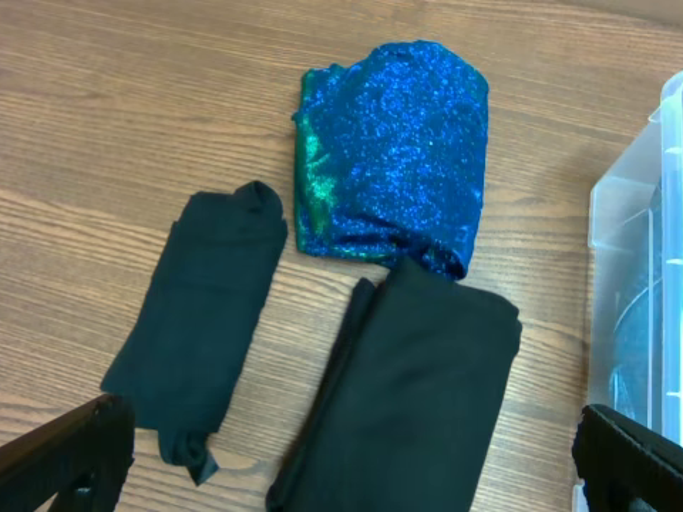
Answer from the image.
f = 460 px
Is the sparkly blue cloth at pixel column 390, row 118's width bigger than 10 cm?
Yes
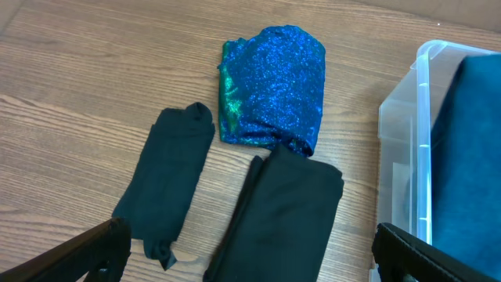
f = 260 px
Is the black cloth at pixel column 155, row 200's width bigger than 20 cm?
No
